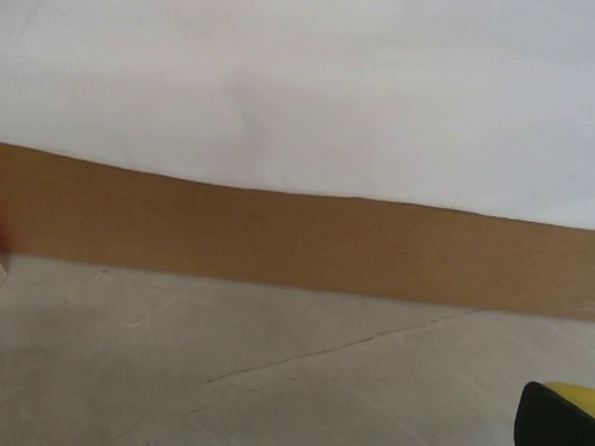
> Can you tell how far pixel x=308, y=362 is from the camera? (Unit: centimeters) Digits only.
15.4
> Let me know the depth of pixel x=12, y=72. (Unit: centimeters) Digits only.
11.9
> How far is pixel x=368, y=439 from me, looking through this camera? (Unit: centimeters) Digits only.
14.4
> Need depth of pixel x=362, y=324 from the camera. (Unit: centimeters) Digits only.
16.3
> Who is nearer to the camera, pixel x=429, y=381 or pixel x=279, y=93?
pixel x=279, y=93
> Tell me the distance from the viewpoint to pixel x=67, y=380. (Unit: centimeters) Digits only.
14.2
